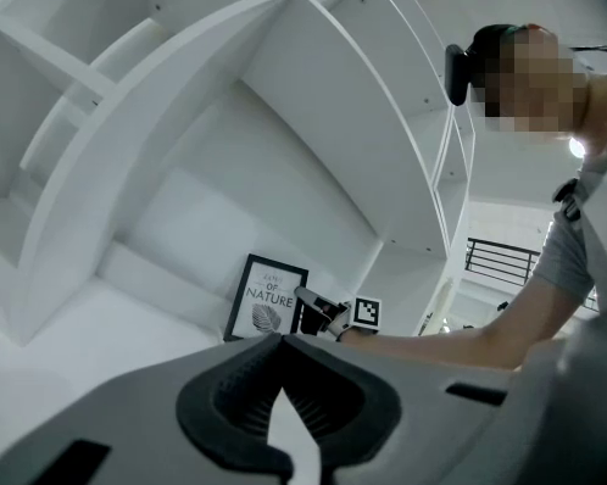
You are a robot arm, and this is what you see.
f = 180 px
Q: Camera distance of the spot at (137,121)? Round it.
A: 10 cm
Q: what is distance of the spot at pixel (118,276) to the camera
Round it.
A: 24 cm
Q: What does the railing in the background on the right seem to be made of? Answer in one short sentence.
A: It seems to be made of dark metal bars.
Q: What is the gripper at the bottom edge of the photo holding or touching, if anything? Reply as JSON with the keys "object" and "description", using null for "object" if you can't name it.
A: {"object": null, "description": "There is a pale, pointed shape between the dark jaws, but it isn't clear what it is or whether it is being held."}
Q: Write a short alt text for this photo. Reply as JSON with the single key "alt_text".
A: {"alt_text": "Tilted wide-angle view from a gripper of a person with a blurred face reaching into a white shelving unit beside a black-framed print."}
